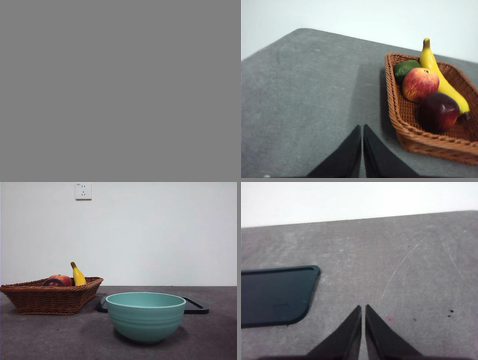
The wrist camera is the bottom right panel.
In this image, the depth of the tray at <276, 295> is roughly 31.7 centimeters.
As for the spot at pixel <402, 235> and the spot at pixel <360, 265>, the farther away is the spot at pixel <402, 235>.
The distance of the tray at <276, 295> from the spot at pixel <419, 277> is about 28.1 centimeters.
